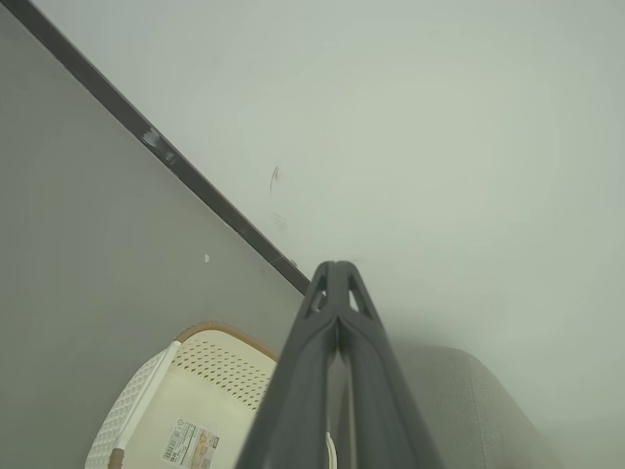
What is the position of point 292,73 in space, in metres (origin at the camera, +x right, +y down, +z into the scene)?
(-0.030, -0.247, 0.484)

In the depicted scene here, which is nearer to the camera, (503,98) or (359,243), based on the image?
(503,98)

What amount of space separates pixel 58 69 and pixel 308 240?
0.535m

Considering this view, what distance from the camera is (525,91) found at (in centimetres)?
41.4

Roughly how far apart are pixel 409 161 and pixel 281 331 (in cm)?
43.3

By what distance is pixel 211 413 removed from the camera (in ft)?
1.642

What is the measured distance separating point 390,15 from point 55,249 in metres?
0.549

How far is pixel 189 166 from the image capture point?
634 mm

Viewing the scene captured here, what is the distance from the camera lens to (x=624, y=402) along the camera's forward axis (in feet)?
2.520

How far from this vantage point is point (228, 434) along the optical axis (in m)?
0.503

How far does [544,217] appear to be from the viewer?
520mm

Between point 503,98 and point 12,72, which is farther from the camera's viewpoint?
point 12,72

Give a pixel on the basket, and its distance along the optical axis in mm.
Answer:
(205, 371), 492 mm

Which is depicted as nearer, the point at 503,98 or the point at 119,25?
the point at 503,98

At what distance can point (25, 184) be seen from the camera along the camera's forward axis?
0.447 metres

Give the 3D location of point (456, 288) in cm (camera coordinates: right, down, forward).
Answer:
(31.5, 11.9, 66.8)

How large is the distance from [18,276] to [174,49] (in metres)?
0.384

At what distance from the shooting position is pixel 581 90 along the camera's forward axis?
0.391 metres
